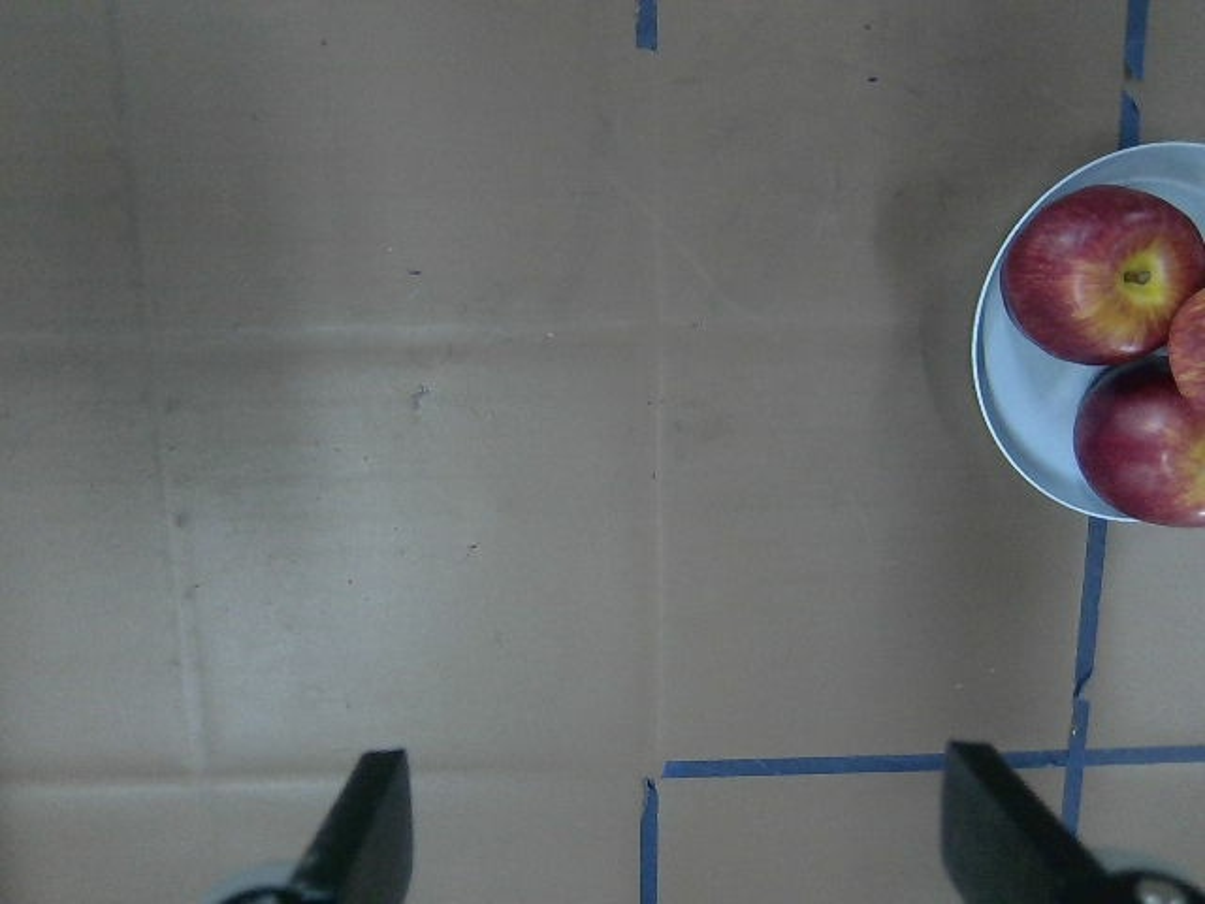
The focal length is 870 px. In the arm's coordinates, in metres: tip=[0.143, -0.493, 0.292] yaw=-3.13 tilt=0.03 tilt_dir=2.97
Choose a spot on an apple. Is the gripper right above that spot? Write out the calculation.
Apple: at (1098, 274)
Spot straight below the gripper: (618, 505)
Error right in the image ≈ 0.202 m
Error up in the image ≈ 0.105 m
Image right, in the arm's axes = (cos(yaw), sin(yaw)) = (cos(-3.13), sin(-3.13)) = (-1.000, -0.012)
Image up, in the arm's axes = (-sin(yaw), cos(yaw)) = (0.012, -1.000)
Move = error right × image right + error up × image up = 0.202 × (-1.000, -0.012) + 0.105 × (0.012, -1.000) = (-0.201, -0.107) m
Goal = tip + move = (0.143, -0.493) + (-0.201, -0.107) = (-0.058, -0.600) m
Length of the move = √((-0.201)² + (-0.107)²) = 0.228 m
Lined up (within 0.02 m)? 0.228 ≥ 0.02, so no
